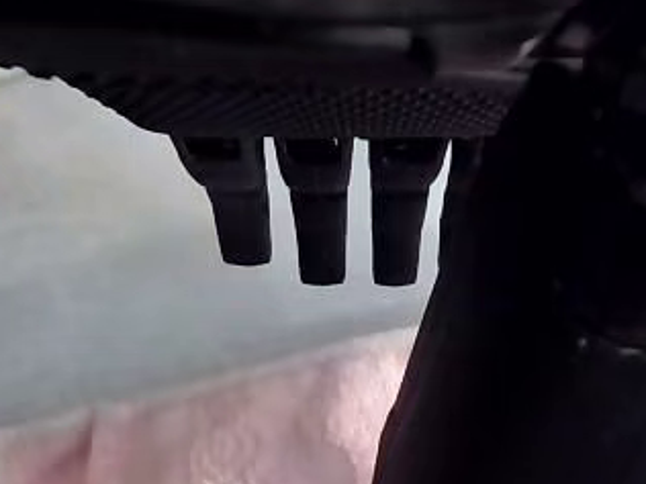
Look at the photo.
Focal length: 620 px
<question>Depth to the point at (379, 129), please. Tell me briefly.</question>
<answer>It's 3.2 inches away.</answer>
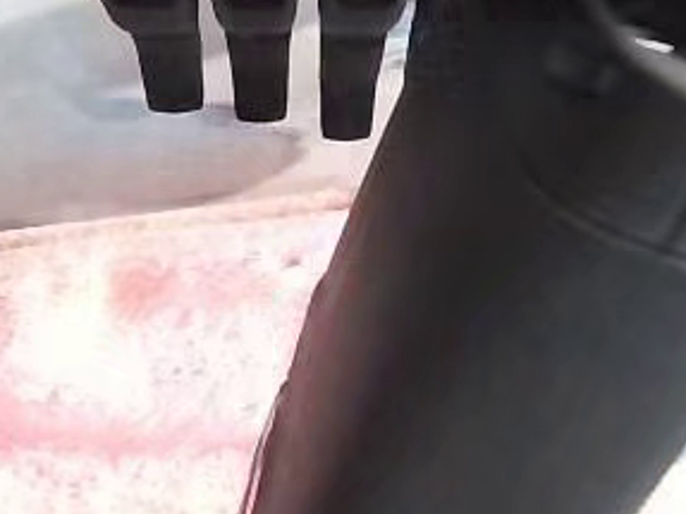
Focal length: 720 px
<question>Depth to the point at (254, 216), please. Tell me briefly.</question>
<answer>It's 7.7 inches away.</answer>
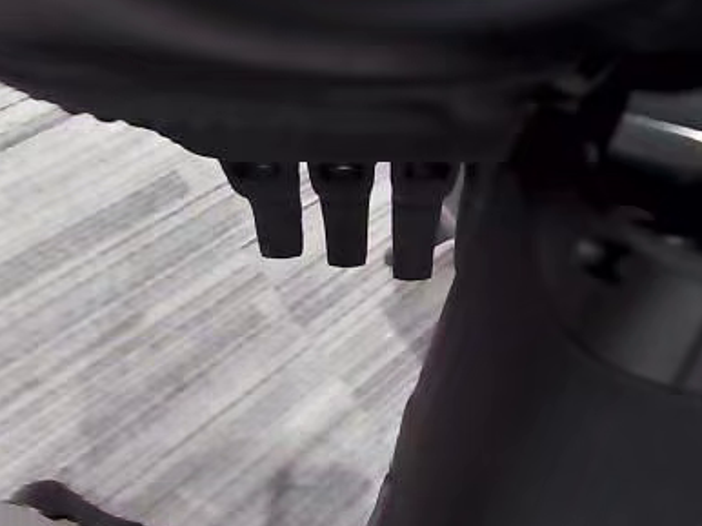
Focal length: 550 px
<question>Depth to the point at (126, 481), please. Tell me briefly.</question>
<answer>It's 20.2 inches away.</answer>
